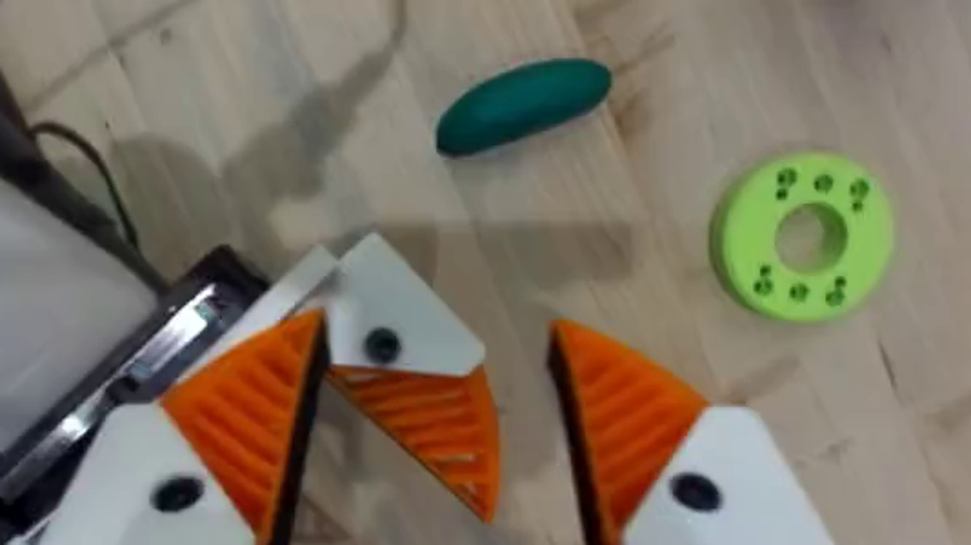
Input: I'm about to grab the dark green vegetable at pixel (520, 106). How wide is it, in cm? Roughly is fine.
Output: approx. 3 centimetres
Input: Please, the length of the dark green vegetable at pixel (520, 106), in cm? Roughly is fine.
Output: approx. 9 centimetres
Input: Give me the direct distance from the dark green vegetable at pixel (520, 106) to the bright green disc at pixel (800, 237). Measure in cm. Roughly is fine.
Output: approx. 17 centimetres
